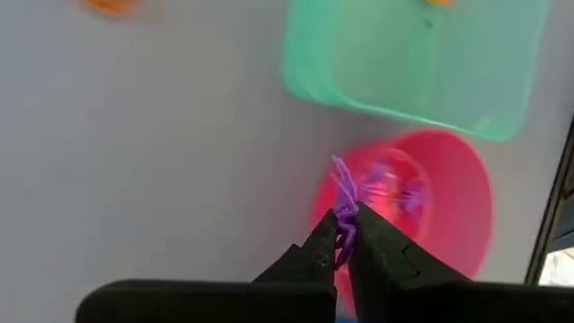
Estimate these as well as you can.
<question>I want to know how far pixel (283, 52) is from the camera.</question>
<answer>Somewhere near 0.187 meters.</answer>
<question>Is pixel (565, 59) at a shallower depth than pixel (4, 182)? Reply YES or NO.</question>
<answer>NO.</answer>
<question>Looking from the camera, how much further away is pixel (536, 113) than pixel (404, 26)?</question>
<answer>Pixel (536, 113) sits 0.072 meters further back.</answer>
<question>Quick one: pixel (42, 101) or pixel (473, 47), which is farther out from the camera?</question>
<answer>Looks like pixel (473, 47).</answer>
